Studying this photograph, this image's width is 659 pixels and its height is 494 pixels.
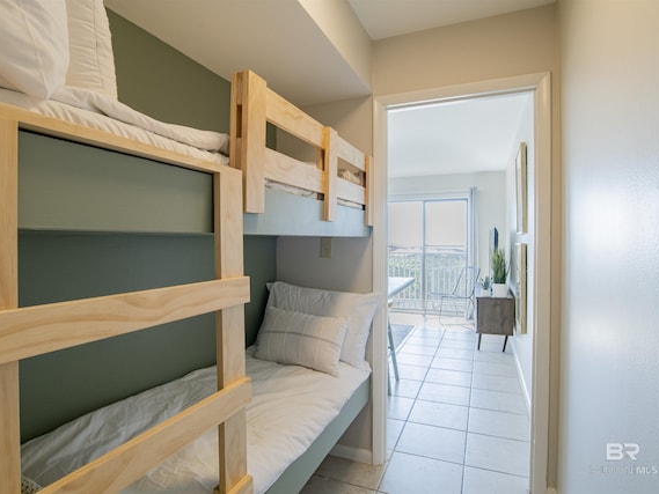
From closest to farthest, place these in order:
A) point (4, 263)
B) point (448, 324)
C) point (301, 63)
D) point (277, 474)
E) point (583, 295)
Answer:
point (4, 263)
point (277, 474)
point (583, 295)
point (301, 63)
point (448, 324)

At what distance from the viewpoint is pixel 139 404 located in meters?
1.46

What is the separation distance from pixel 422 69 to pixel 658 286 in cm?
164

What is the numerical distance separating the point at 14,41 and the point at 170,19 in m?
1.14

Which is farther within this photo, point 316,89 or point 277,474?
point 316,89

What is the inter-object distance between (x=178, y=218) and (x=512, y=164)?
470 centimetres

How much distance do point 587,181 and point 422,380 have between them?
8.47 feet

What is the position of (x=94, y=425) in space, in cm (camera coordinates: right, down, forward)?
(-83, 63, 127)

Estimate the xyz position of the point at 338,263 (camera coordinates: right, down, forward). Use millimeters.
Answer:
(54, 100, 2280)

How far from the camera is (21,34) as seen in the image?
54 centimetres

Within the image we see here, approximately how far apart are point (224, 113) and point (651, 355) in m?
2.03

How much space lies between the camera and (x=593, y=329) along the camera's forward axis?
131 cm

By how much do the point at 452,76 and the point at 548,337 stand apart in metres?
1.43

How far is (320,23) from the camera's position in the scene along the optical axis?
1.52 metres

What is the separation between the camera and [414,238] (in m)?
6.81

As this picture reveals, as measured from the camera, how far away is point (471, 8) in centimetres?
189

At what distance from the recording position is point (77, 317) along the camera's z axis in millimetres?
615

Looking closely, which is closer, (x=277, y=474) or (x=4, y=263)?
(x=4, y=263)

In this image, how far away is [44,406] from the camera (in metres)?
1.25

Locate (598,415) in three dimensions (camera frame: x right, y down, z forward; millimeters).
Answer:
(863, 545, 1237)

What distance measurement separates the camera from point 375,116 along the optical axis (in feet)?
7.12

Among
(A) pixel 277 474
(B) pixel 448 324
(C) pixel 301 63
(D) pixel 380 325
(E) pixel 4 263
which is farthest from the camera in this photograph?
(B) pixel 448 324

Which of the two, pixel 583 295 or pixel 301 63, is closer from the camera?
pixel 583 295
